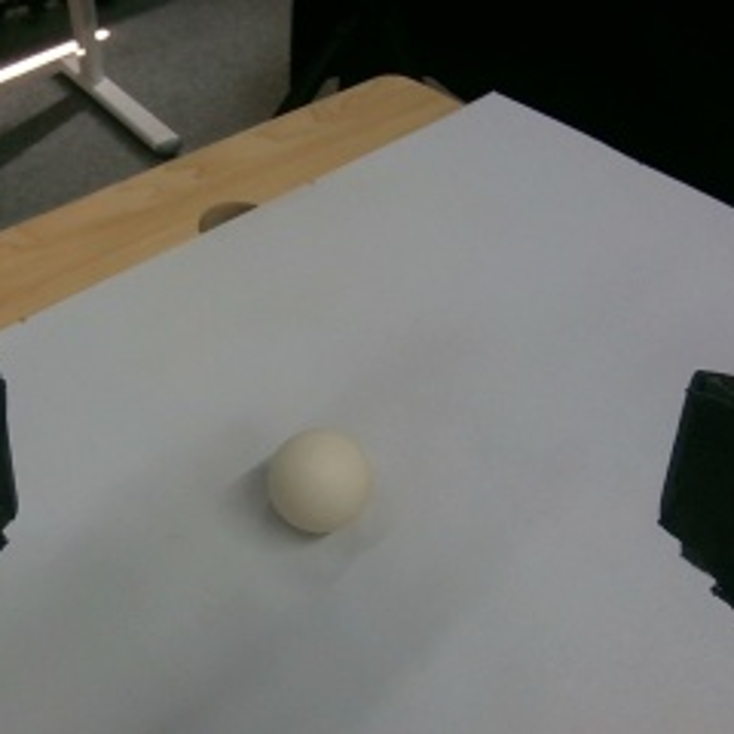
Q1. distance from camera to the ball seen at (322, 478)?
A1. 24.5 centimetres

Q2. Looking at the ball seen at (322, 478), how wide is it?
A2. 4.1 centimetres

